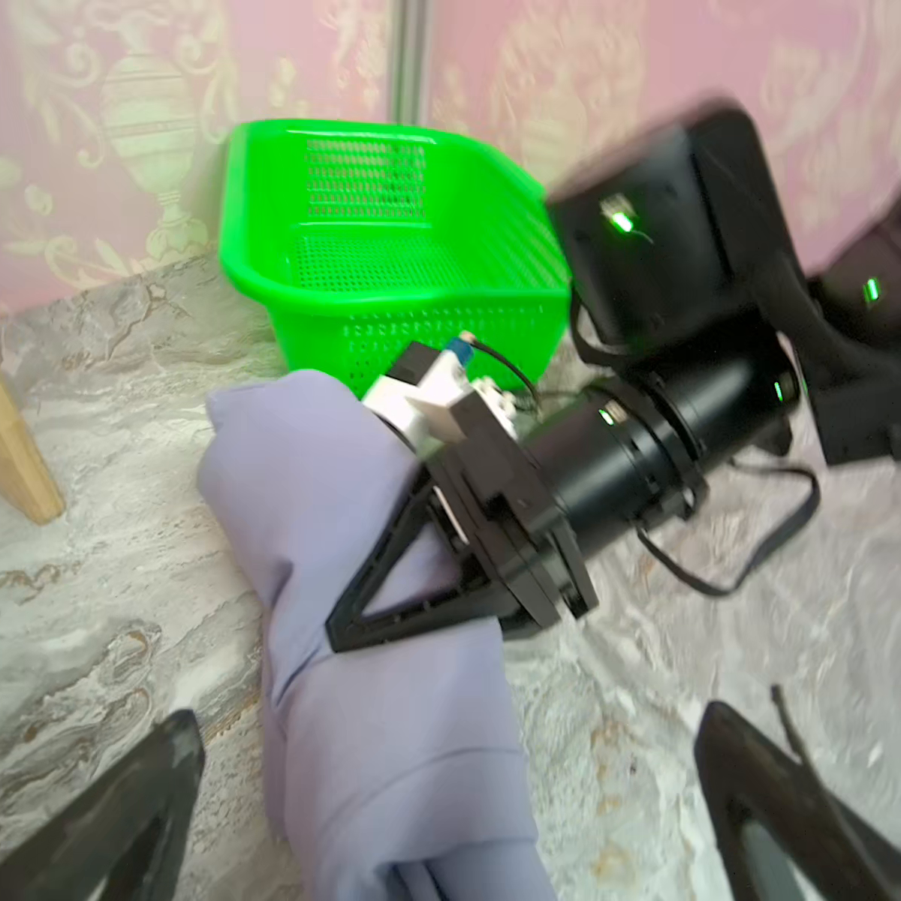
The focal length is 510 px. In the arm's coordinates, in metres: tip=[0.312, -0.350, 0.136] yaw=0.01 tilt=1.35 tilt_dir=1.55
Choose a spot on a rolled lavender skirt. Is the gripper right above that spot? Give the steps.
Rolled lavender skirt: pixel (331, 469)
Where the gripper would land: (412, 866)
Error right in the image ≈ -0.045 m
Error up in the image ≈ 0.119 m
Image right, in the arm's axes = (cos(yaw), sin(yaw)) = (cos(0.01), sin(0.01)) = (1.000, 0.010)
Image up, in the arm's axes = (-sin(yaw), cos(yaw)) = (-0.010, 1.000)
Move = error right × image right + error up × image up = -0.045 × (1.000, 0.010) + 0.119 × (-0.010, 1.000) = (-0.046, 0.119) m
Goal = tip + move = (0.312, -0.350) + (-0.046, 0.119) = (0.266, -0.231) m
Length of the move = √((-0.046)² + 0.119²) = 0.128 m
Lined up (within 0.02 m)? 0.128 ≥ 0.02, so no
